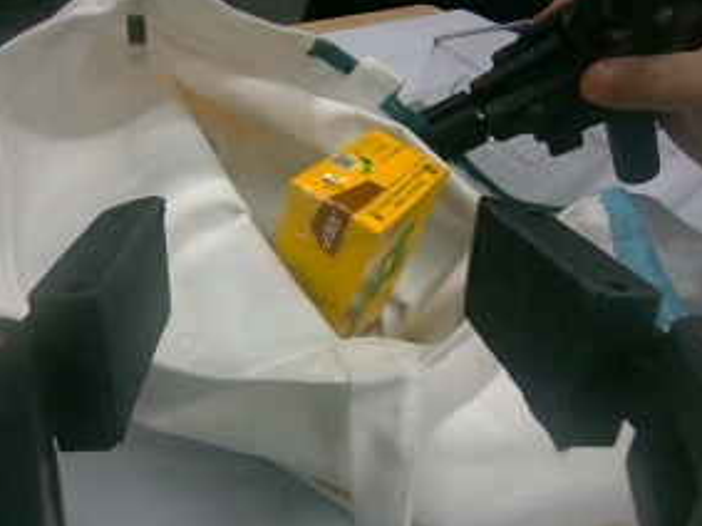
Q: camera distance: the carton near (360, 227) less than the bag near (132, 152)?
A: Yes
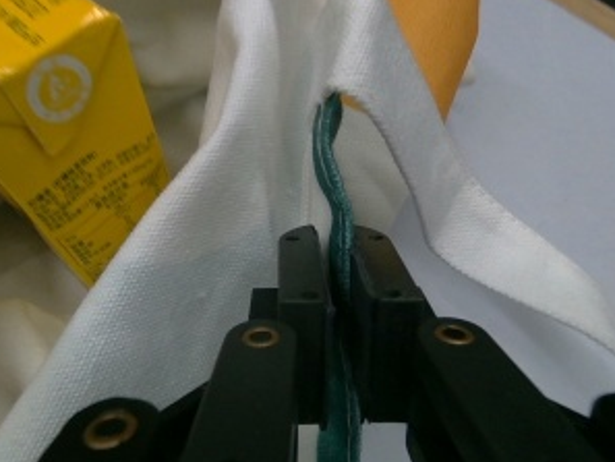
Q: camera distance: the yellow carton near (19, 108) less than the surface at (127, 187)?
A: Yes
